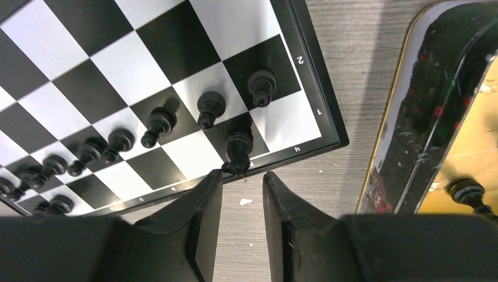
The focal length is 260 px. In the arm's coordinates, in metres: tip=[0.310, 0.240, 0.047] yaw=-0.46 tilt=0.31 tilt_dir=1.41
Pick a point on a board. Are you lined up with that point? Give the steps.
Board: at (104, 59)
Where the gripper would land: (240, 174)
Gap right in the picture ≈ -0.073 m
Gap up in the picture ≈ 0.061 m
Picture right, in the arm's axes = (cos(yaw), sin(yaw)) = (cos(-0.46), sin(-0.46)) = (0.896, -0.444)
Picture up, in the arm's axes = (-sin(yaw), cos(yaw)) = (0.444, 0.896)
Move = gap right * picture right + gap up * picture up = -0.073 * (0.896, -0.444) + 0.061 * (0.444, 0.896) = (-0.038, 0.087) m
New position = tip + move = (0.310, 0.240) + (-0.038, 0.087) = (0.272, 0.327) m
Distance to move = sqrt((-0.038)^2 + 0.087^2) = 0.095 m
Lined up (within 0.02 m)? 0.095 >= 0.02, so no
